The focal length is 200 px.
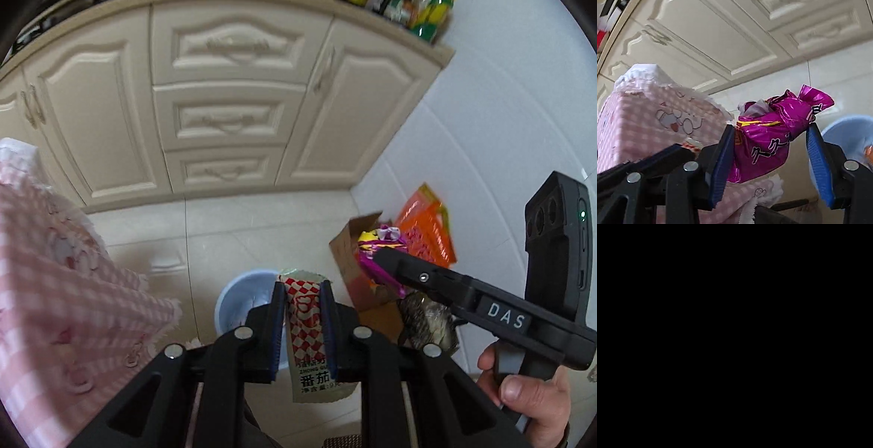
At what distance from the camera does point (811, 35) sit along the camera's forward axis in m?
0.717

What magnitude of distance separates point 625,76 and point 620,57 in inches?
22.90

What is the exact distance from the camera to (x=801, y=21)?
2.133 ft

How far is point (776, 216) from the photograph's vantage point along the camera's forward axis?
0.349 metres

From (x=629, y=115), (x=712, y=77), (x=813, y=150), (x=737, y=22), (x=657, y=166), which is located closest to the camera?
(x=813, y=150)

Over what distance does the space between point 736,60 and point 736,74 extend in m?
0.138

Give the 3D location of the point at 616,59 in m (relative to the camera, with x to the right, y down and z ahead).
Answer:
(-0.756, -0.282, 1.042)

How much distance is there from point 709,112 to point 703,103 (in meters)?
0.032

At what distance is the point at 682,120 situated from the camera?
1.408ft

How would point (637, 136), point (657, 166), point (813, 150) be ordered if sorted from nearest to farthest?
1. point (813, 150)
2. point (657, 166)
3. point (637, 136)

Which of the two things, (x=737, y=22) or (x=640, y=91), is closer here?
(x=640, y=91)

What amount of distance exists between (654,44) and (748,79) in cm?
56.0

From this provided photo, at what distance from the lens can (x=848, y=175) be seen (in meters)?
0.074

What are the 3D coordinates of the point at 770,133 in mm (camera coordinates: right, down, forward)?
(21, 14, 118)

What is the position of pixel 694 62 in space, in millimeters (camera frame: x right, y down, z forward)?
(-216, -254, 997)

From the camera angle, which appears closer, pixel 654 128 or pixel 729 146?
pixel 729 146

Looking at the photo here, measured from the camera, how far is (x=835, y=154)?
0.298 feet

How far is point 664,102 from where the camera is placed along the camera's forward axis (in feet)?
1.459

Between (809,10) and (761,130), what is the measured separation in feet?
2.123

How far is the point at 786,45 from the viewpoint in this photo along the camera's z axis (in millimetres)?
800

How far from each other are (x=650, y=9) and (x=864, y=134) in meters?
0.912

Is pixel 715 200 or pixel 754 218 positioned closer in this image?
pixel 715 200

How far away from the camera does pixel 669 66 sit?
1.061m
